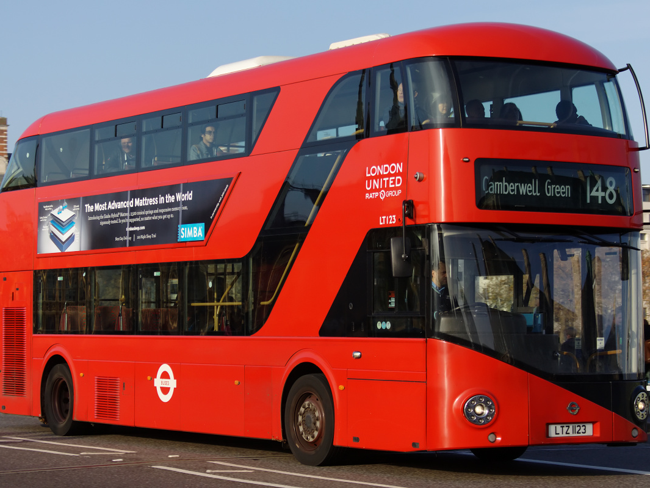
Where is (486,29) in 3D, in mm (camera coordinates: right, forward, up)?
(1672, 10507, 2223)

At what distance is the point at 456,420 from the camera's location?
32.1ft

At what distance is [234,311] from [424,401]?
350 centimetres

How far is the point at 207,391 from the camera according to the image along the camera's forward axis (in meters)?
13.0

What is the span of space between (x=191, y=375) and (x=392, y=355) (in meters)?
3.82

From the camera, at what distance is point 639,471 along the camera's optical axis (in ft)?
35.6

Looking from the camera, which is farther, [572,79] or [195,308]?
[195,308]

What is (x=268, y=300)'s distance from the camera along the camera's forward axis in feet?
39.8

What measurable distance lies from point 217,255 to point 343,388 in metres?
2.89

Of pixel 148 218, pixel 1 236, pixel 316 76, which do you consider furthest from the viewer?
pixel 1 236

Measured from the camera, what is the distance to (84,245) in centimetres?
1517

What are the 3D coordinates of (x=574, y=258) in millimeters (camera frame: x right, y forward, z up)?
(2543, 10298, -149)

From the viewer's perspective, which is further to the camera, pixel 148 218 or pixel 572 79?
pixel 148 218

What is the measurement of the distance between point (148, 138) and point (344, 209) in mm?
4238

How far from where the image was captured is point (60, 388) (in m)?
15.8

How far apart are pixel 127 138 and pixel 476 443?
729 centimetres

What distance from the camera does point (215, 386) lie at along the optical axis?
1290 cm

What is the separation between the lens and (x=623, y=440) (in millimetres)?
10322

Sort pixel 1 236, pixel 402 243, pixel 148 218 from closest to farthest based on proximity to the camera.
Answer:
pixel 402 243 → pixel 148 218 → pixel 1 236

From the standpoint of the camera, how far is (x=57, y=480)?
34.2ft

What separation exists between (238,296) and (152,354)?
2054mm

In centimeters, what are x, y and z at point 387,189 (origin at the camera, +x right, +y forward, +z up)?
(65, 1055, 57)

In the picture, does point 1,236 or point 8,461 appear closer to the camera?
point 8,461
